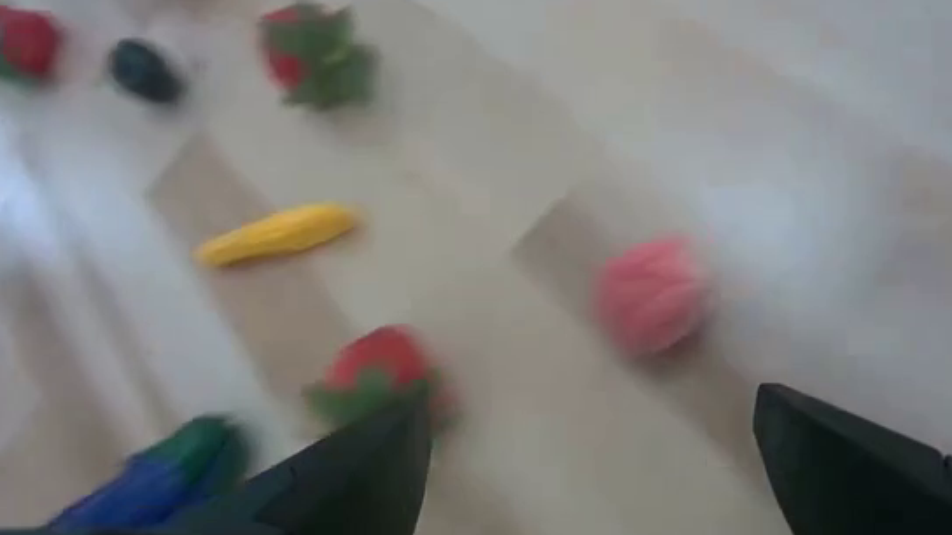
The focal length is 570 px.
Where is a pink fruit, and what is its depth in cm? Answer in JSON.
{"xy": [648, 296], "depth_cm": 13.3}
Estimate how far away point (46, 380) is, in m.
0.23
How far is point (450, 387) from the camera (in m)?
0.17
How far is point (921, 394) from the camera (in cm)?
12.8
